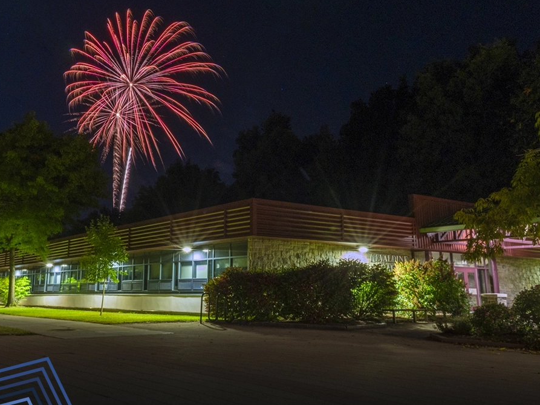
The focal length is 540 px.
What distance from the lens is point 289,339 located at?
12669mm

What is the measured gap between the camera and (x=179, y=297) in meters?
24.3

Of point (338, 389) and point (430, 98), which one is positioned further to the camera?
point (430, 98)

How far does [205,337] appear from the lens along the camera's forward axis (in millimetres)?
12777

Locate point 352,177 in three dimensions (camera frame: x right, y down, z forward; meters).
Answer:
(7.34, -2.25, 48.18)

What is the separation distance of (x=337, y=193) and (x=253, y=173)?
1032cm

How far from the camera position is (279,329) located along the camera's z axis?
15798mm

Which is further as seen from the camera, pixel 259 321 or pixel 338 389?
pixel 259 321

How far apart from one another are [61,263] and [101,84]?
1456 centimetres

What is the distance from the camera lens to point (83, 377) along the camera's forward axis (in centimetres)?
657

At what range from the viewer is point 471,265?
2822 cm

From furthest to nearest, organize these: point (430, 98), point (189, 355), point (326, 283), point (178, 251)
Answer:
point (430, 98), point (178, 251), point (326, 283), point (189, 355)

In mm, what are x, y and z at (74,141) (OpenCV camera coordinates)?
(-11826, -3704, 32070)

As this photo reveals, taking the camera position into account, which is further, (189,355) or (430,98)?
(430,98)

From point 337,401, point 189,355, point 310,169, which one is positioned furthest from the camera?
point 310,169

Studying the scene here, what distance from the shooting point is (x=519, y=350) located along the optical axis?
34.4 ft

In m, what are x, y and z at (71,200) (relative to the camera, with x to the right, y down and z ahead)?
(-12.73, -0.14, 34.08)

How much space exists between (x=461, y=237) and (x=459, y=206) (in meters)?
2.69

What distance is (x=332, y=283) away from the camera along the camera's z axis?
16.9 metres

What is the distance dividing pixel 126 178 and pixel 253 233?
35.1 feet

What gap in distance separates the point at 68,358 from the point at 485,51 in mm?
37103

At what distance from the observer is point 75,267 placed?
33461mm

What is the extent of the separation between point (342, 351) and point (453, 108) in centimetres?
3343
